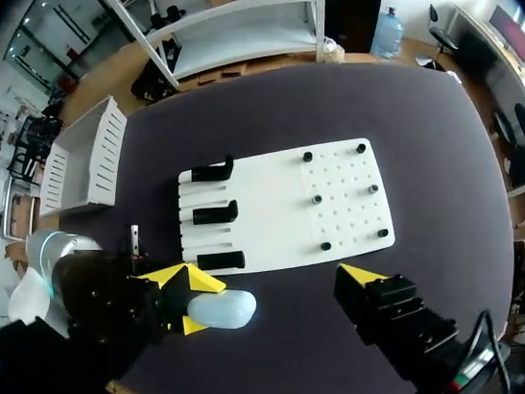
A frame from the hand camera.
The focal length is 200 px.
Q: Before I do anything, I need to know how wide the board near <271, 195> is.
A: Roughly 15.9 centimeters
